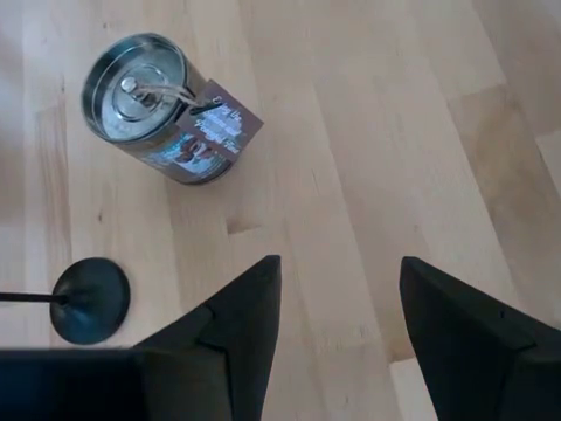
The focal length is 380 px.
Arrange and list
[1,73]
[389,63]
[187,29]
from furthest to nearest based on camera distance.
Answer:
1. [1,73]
2. [187,29]
3. [389,63]

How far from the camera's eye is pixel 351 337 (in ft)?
0.84

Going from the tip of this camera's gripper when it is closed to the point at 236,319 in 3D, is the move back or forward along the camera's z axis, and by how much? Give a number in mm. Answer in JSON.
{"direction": "back", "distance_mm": 40}

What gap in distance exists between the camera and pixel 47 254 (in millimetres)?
342

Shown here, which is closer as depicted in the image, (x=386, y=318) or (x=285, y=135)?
(x=386, y=318)

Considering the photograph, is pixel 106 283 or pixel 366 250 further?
pixel 106 283

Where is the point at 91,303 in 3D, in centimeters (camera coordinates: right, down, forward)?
(-14.5, 7.2, 30.4)

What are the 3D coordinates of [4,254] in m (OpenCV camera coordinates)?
(-0.245, 0.039, 0.356)

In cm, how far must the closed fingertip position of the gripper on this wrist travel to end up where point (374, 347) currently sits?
16.7

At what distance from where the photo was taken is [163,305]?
0.30 meters

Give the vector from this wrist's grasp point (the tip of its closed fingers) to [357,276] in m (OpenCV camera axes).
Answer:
(0.036, 0.029, 0.157)

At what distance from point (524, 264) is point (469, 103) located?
0.12 meters

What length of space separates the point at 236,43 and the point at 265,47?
29 mm

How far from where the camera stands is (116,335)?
30.6 cm

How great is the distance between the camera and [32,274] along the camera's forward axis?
34.2 centimetres

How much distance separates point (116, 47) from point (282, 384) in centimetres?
25.0

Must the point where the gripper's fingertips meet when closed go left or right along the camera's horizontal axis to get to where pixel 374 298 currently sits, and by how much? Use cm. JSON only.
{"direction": "right", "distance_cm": 4.7}

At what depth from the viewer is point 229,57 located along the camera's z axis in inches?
13.37

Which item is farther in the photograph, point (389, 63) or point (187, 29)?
point (187, 29)

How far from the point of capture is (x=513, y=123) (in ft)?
0.85

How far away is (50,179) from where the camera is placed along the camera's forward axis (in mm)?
361

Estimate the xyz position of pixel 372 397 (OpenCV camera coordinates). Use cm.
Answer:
(6.0, 12.2, 24.4)

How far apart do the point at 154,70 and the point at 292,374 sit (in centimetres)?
21.9

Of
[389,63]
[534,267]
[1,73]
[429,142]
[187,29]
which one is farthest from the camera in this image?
[1,73]

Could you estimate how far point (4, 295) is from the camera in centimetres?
25.3

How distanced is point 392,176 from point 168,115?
15.8cm

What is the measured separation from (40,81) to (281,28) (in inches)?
9.86
